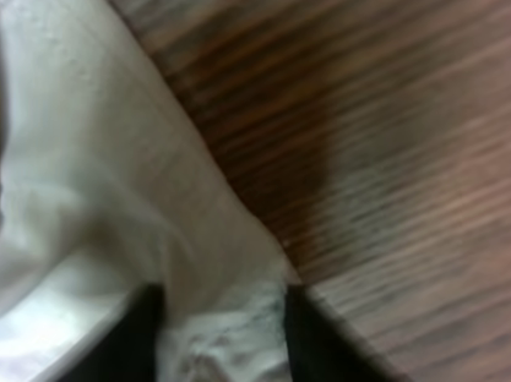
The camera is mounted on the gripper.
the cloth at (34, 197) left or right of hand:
left
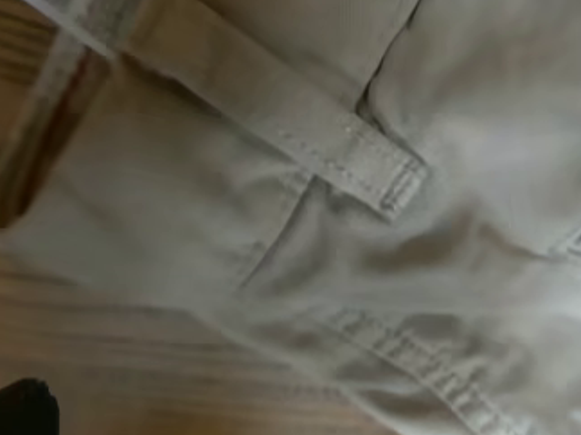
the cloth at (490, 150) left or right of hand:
right
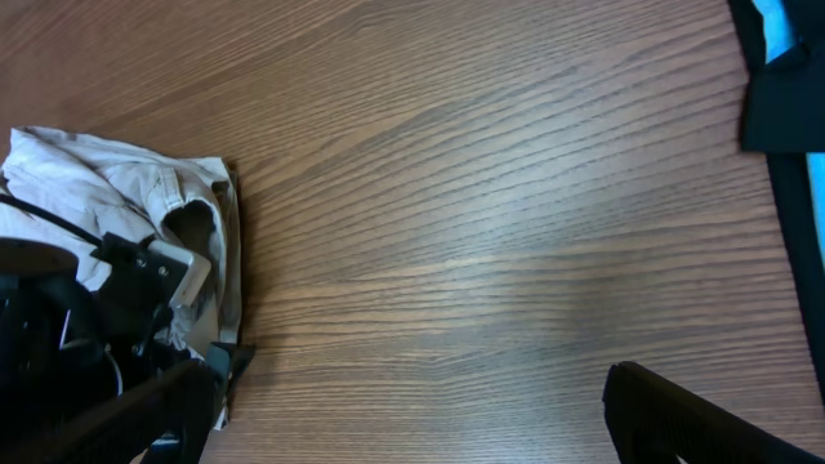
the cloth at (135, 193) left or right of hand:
left
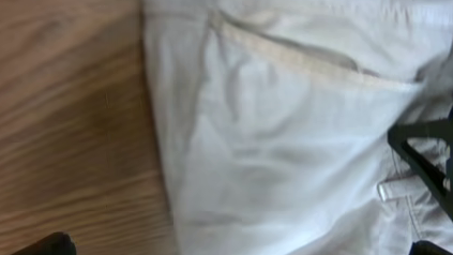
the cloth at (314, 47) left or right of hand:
right
